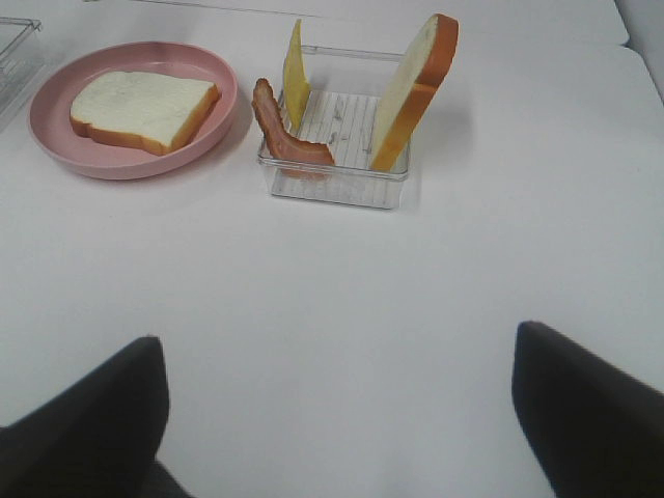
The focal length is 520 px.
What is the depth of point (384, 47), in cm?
64.7
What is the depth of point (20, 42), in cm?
58.2
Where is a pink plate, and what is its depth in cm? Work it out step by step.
Position in the image: (88, 158)
Endpoints: (31, 131), (236, 90)
Span in pixels = sqrt((236 - 31)**2 + (131 - 90)**2) = 209 px
Real span ~ 19.8 cm
Distance = focal length * real span / span in pixels = 520 * 19.8 / 209 = 49.3 cm
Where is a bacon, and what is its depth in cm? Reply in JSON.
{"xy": [286, 147], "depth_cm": 46.6}
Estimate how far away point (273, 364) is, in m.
0.375
